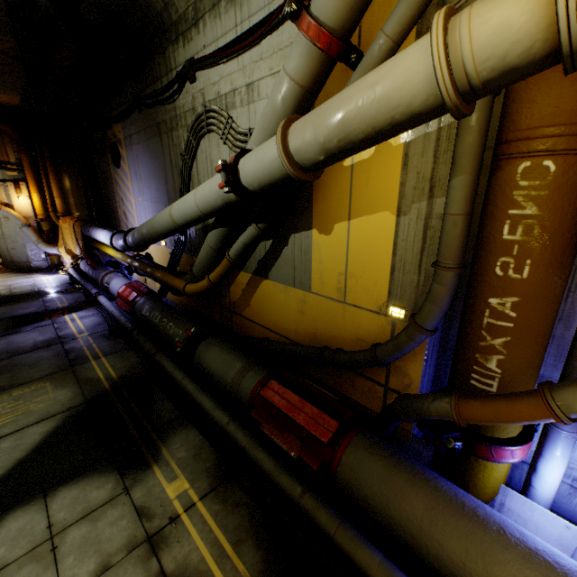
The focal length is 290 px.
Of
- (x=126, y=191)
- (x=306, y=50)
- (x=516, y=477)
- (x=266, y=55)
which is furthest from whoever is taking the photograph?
(x=126, y=191)

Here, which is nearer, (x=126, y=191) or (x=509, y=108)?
(x=509, y=108)

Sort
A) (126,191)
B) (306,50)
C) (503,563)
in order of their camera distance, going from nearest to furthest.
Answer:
(503,563)
(306,50)
(126,191)

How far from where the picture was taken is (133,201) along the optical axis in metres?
9.80

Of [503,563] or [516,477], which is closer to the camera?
[503,563]

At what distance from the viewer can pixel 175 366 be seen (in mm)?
5629

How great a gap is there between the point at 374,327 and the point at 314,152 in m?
2.43

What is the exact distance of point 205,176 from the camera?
6211mm

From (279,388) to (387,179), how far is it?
310 centimetres

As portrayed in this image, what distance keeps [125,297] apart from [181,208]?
5.00 m

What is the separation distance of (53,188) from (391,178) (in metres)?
16.6

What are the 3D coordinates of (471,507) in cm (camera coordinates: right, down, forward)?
(167, 200, 264)

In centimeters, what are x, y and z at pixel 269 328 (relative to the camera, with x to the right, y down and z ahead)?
(-39, 80, 579)

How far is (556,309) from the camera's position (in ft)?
8.46

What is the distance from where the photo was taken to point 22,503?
347 cm

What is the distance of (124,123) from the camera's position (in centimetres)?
879

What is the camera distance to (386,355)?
11.8 ft

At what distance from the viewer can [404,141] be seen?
3.15m

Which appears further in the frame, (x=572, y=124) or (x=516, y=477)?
(x=516, y=477)

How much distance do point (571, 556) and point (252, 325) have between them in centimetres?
518

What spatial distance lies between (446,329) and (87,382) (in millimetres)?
6436

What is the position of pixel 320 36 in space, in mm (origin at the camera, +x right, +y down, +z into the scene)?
(309, -2431, 2783)

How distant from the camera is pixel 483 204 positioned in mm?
2715
